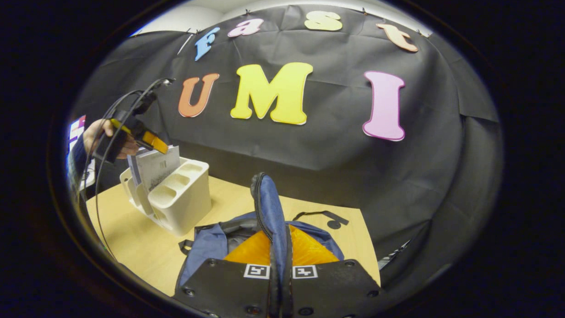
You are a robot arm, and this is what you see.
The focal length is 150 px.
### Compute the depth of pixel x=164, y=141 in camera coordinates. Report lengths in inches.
32.5 inches

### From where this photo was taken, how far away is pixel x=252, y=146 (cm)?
66.3 centimetres

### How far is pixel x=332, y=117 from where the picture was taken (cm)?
53.1 centimetres

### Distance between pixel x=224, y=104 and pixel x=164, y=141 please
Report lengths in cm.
63.2 centimetres

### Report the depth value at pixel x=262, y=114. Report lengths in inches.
24.7 inches

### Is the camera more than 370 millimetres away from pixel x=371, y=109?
Yes

